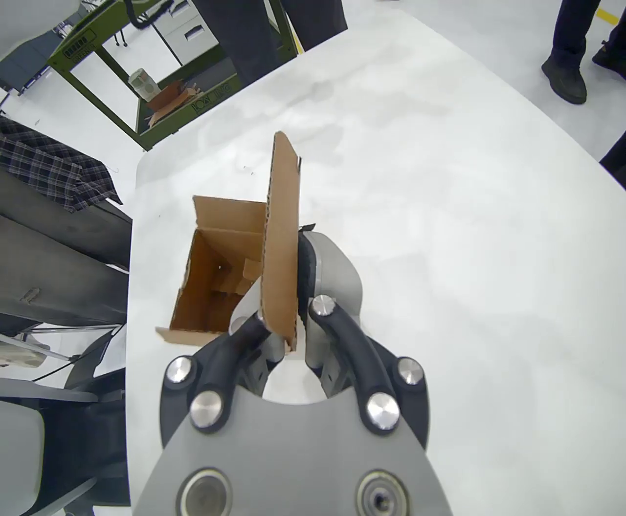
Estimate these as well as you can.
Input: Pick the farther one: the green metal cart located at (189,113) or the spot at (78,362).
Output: The green metal cart located at (189,113).
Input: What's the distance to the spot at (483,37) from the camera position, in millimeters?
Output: ~1066 mm.
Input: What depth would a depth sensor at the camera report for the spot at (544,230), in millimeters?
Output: ~198 mm.
